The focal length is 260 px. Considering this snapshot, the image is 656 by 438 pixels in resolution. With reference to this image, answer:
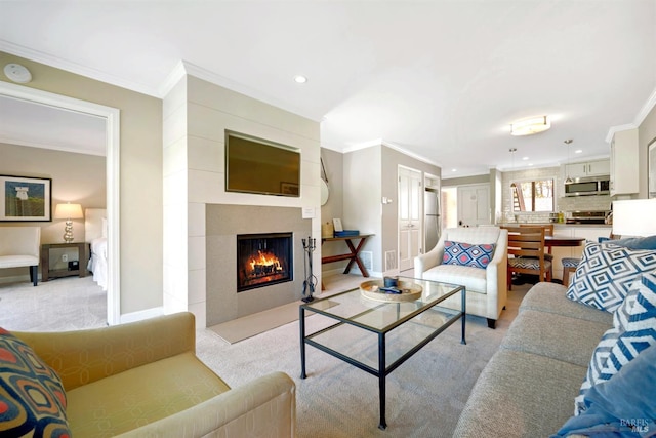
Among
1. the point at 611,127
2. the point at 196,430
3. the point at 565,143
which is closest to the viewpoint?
the point at 196,430

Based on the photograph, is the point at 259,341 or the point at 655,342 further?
the point at 259,341

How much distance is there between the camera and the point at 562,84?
2.77 m

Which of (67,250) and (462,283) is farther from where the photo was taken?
(67,250)

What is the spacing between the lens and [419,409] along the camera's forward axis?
1.40 meters

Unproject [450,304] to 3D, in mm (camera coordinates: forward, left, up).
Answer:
(2572, -1204, -836)

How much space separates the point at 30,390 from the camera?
578mm

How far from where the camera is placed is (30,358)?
0.72m

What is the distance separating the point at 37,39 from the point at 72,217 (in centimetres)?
372

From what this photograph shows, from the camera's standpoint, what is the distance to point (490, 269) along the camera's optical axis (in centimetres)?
240

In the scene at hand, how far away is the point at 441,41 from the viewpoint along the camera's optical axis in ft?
6.87

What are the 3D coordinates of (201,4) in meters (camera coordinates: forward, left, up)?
(1.74, 0.84, 1.42)

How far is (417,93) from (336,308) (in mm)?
2551

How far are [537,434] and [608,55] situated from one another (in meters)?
3.17

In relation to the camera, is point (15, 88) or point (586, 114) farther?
point (586, 114)

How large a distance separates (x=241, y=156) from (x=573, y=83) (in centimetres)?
359

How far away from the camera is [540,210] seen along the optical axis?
22.4ft

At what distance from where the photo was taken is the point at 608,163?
223 inches

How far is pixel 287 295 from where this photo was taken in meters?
3.18

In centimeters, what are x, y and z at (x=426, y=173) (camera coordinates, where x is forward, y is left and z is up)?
(620, -234, 107)

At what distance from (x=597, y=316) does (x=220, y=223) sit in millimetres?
2876

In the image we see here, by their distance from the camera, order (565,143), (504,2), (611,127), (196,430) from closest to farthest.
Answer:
(196,430)
(504,2)
(611,127)
(565,143)

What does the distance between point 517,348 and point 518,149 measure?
5472 millimetres
